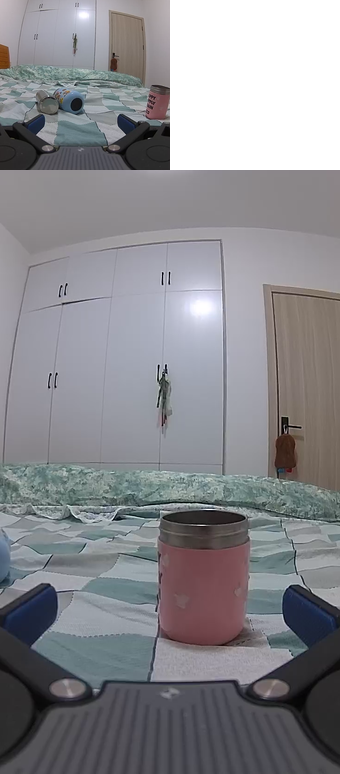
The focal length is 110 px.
What depth would a depth sensor at the camera report for the light blue cartoon cup at (69, 100)?
[1] 1.2 ft
[2] 0.6 ft
1
Find the distance between the folded green quilt at (66, 74) and the camera.
[1] 1.6 ft
[2] 2.6 ft
[3] 6.1 ft
[4] 4.0 ft
4
Please tell me the depth of the spot at (120, 3) as seen from the camera.
[1] 7.2 ft
[2] 15.7 ft
1
Please report the distance between the lens and the spot at (108, 8).
[1] 4.0 ft
[2] 13.3 ft
[3] 2.2 ft
[4] 7.2 ft
4
Depth estimate for the spot at (57, 70), please.
[1] 2.7 ft
[2] 4.2 ft
2
Depth of the spot at (155, 11) from the viewer?
[1] 5.8 ft
[2] 8.1 ft
1
Please determine how far apart the folded green quilt at (66, 74) and the steel cup at (47, 102) are.
[1] 5.8 ft
[2] 2.9 ft
2
